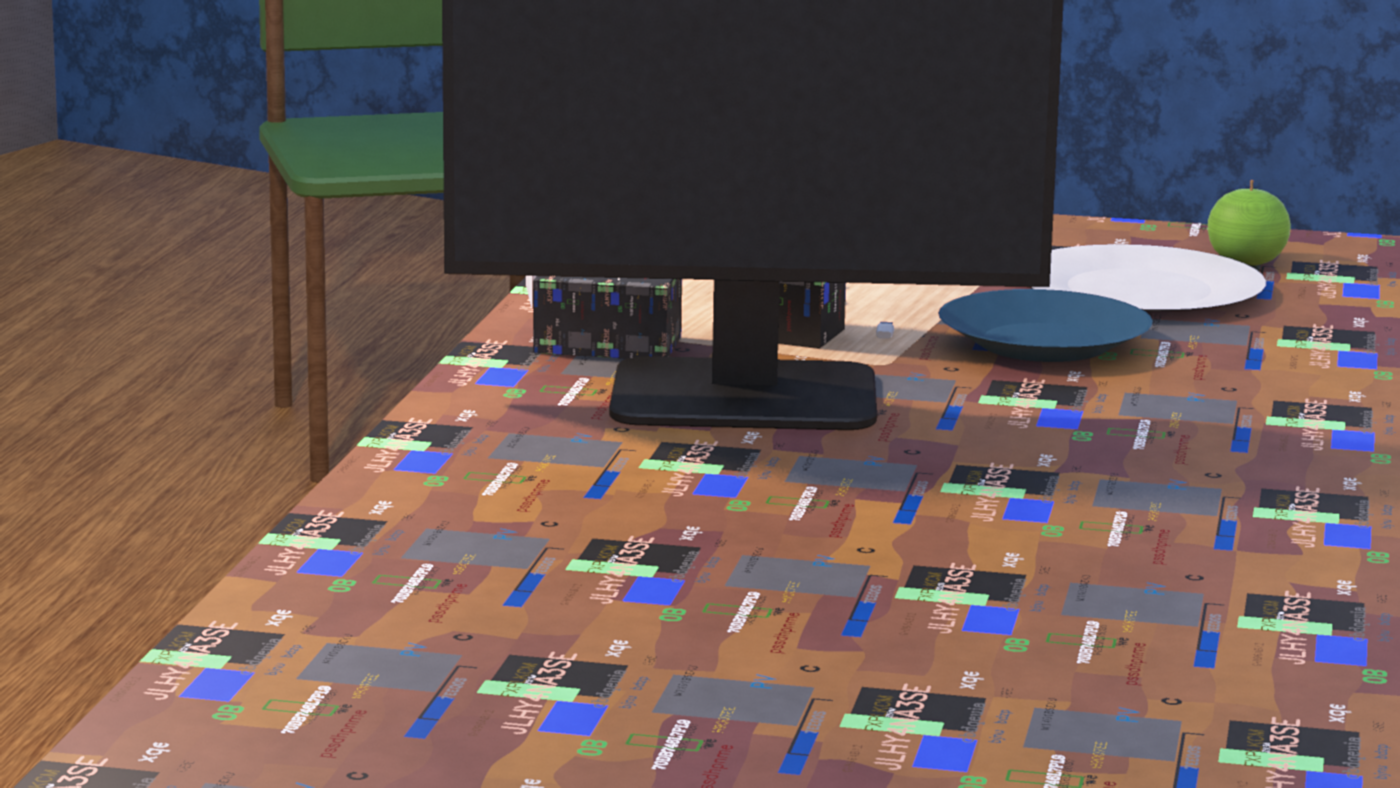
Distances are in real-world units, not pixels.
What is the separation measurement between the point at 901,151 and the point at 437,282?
331.5 cm

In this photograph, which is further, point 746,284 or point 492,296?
point 492,296

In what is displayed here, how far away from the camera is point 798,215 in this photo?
2701mm

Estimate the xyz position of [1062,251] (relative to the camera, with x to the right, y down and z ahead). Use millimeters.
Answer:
(350, -138, 3180)

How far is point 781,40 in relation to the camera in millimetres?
2659

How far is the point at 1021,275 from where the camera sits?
271.0 centimetres

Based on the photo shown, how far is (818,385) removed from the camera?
2.756 meters

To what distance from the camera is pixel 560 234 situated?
8.898 feet

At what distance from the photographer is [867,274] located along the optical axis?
8.905 ft

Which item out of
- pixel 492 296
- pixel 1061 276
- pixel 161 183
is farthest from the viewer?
pixel 161 183

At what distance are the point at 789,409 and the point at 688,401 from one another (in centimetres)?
8.5

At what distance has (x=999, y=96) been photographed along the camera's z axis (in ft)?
8.748

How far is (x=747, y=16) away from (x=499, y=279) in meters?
3.334

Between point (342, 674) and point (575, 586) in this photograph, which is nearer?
point (342, 674)

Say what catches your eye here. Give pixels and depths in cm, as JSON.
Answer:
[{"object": "plate", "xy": [1153, 276], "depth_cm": 313.4}]

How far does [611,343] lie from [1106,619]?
0.714 m

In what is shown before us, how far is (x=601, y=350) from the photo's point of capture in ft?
9.376

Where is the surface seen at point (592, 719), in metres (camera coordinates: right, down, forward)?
(-0.068, 0.206, 2.086)
